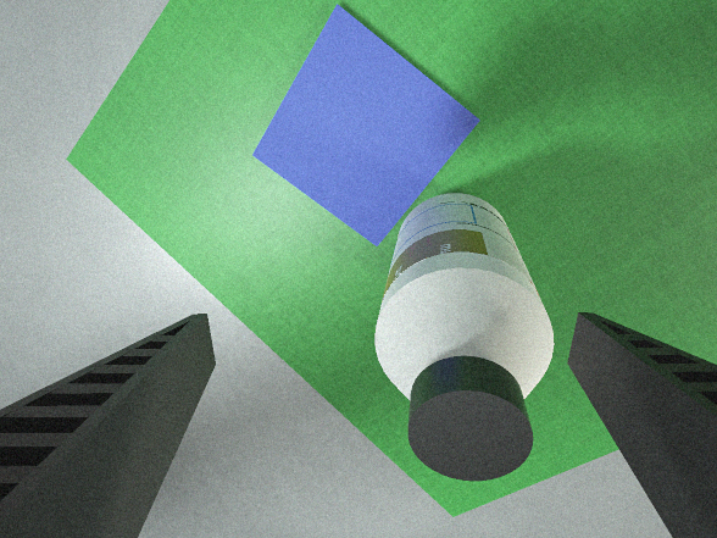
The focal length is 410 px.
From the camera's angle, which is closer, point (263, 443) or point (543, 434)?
point (543, 434)

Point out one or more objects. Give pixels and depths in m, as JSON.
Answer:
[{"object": "bottle", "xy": [463, 338], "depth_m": 0.111}, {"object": "tile", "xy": [362, 128], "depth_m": 0.190}]

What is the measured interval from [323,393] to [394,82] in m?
0.190

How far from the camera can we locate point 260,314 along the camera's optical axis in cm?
25.1

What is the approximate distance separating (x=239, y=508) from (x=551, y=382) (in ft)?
0.882

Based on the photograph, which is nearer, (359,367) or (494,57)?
(494,57)

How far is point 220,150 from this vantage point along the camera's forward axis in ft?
0.690

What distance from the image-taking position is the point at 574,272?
0.205 m

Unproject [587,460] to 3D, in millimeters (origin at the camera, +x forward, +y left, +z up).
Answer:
(255, -142, -119)

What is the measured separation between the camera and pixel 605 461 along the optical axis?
257 mm

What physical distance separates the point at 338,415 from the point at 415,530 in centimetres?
12.1

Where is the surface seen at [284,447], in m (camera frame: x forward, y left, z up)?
(0.301, 0.054, -0.129)

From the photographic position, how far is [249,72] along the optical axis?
19.2 cm

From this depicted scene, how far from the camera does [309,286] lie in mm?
236

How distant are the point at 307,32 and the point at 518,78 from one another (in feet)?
0.309

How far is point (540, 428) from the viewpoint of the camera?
0.251m

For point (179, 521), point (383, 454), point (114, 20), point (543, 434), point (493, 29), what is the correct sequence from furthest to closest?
point (179, 521)
point (383, 454)
point (543, 434)
point (114, 20)
point (493, 29)

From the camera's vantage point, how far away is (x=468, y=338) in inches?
4.36
